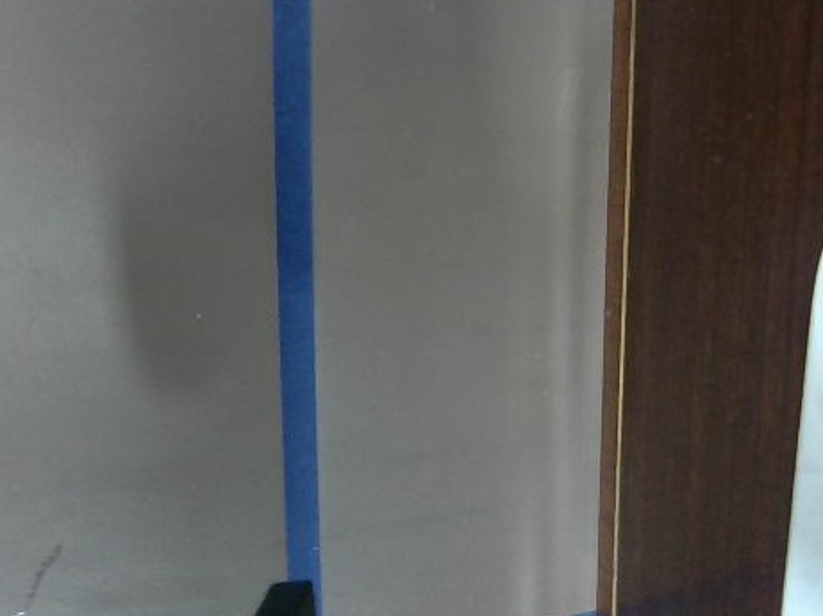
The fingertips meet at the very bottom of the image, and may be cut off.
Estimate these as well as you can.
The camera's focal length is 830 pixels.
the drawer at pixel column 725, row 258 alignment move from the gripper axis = right by 4.7 centimetres / up by 6.1 centimetres
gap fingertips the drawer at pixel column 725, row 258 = 10.2 centimetres
